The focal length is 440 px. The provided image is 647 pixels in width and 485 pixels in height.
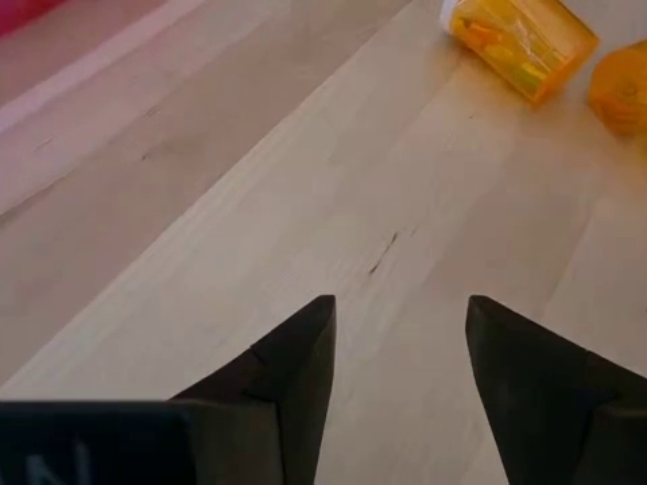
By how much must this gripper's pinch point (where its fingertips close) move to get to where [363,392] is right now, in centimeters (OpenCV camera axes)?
(-0.5, 3.3, 4.8)

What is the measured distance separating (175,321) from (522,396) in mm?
126

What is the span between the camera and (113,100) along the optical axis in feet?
0.676

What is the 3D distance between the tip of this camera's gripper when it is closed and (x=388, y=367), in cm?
5.8

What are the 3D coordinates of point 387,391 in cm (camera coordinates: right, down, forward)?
(2.3, 5.4, 15.6)

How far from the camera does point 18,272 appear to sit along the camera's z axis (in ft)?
0.550

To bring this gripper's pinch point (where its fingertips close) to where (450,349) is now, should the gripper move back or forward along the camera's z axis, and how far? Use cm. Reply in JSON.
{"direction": "forward", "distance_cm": 5.6}

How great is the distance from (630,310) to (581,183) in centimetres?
6.5

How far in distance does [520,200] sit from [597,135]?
6.8 cm

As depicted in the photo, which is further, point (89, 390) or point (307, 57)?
point (307, 57)

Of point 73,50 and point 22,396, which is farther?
point 73,50

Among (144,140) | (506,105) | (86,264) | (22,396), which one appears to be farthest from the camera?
(506,105)

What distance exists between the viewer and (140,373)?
0.154m

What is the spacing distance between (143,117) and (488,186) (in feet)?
0.527

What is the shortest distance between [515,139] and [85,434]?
22.2cm

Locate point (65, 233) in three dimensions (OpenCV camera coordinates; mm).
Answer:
(-99, -3, 176)

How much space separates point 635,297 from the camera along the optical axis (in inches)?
7.04

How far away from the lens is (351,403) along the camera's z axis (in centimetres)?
15.4

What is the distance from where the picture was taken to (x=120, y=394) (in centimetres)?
15.1

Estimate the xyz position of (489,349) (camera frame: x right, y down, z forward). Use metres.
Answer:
(0.035, 0.022, 0.088)

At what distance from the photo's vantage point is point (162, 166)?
7.57 inches

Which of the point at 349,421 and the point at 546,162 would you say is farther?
the point at 546,162

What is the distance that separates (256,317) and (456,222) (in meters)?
0.094

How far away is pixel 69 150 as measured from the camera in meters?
0.193

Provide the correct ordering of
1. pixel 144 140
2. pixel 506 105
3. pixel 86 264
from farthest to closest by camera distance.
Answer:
pixel 506 105 > pixel 144 140 > pixel 86 264

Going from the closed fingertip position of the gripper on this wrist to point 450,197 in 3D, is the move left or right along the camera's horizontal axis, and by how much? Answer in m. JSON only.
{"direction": "right", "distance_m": 0.039}

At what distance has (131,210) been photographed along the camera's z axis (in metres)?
0.182
